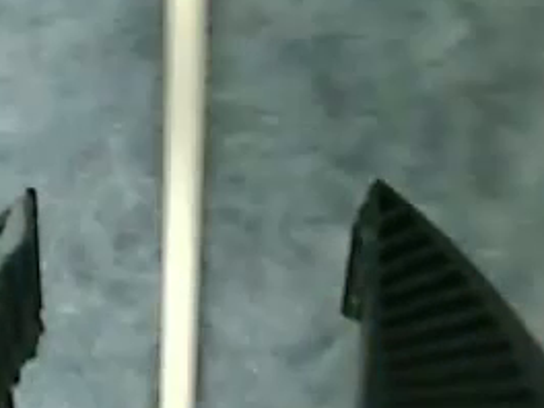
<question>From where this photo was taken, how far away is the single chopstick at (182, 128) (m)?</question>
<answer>0.163</answer>
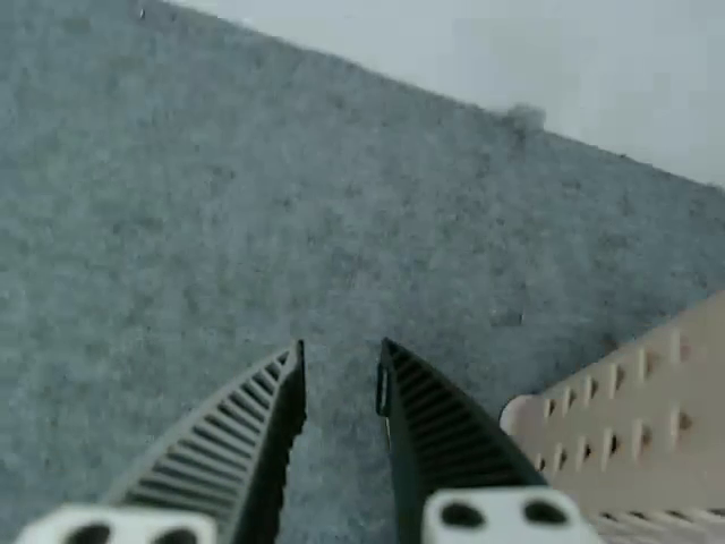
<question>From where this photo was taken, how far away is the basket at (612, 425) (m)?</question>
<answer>0.183</answer>
